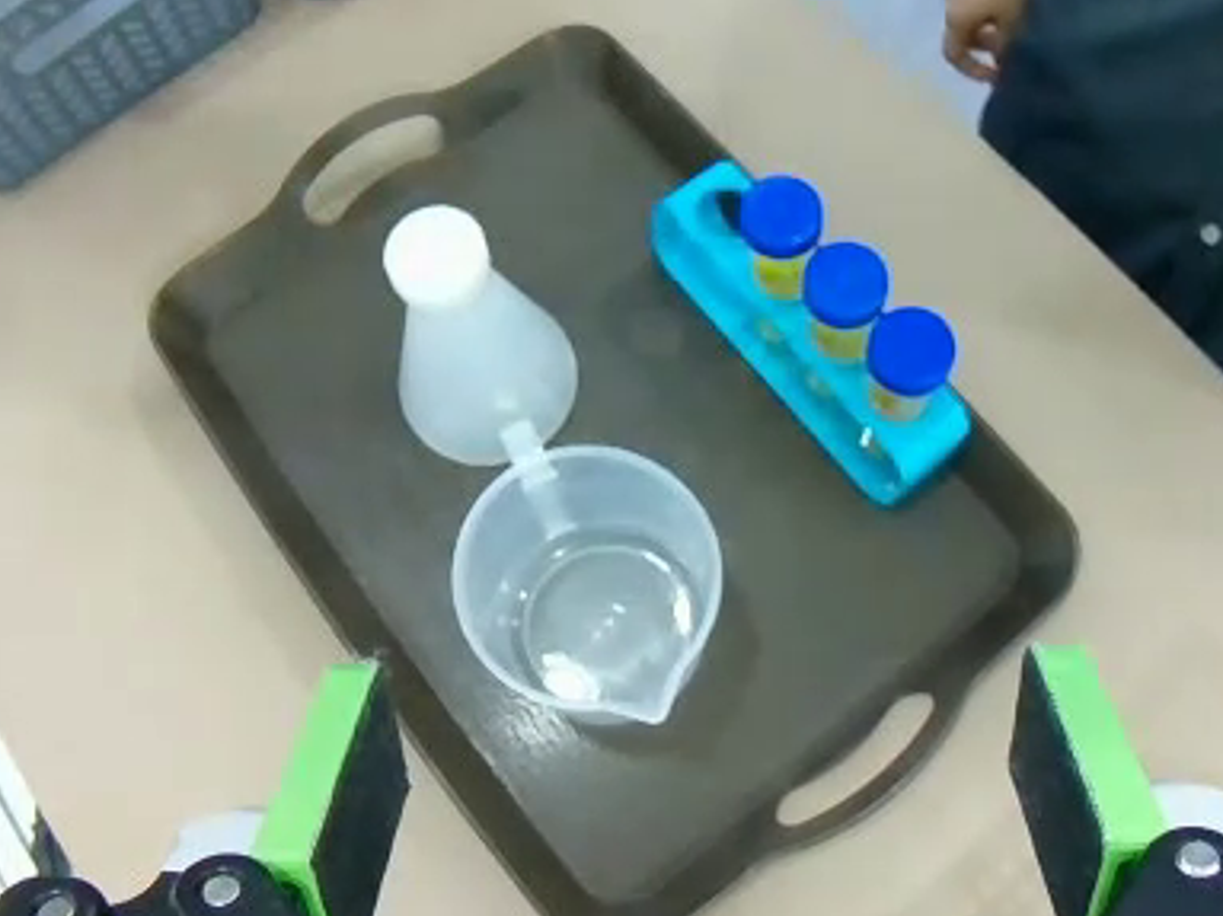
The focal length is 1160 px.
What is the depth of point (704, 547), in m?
0.415
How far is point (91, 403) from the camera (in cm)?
55.1
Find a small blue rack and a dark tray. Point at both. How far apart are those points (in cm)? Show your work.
Small blue rack: pixel (892, 458), depth: about 48.3 cm
Dark tray: pixel (863, 604), depth: about 51.0 cm
Offset across the image: about 6.9 cm
Depth offset = 51.0 - 48.3 = 2.7 cm
Total distance = sqrt(offset across the image^2 + depth offset^2) = sqrt(6.9^2 + 2.7^2) = 7.4 cm
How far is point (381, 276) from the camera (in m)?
0.575
